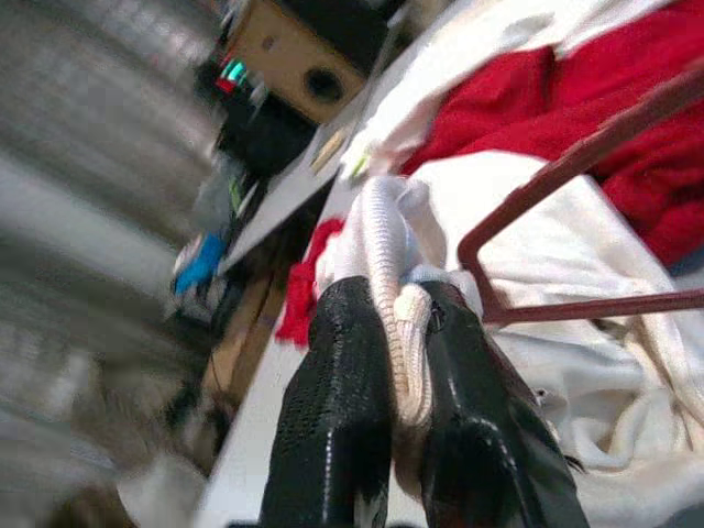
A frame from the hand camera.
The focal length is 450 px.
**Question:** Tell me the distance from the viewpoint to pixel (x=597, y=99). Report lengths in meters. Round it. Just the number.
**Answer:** 0.28

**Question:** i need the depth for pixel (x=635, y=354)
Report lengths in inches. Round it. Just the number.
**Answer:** 8

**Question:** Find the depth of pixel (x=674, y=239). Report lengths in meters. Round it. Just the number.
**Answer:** 0.23

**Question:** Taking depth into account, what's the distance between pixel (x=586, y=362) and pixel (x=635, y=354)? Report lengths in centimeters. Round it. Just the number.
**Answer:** 3

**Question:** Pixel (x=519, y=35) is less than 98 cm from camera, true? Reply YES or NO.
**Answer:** YES

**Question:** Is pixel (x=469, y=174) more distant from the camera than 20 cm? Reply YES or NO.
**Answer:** YES

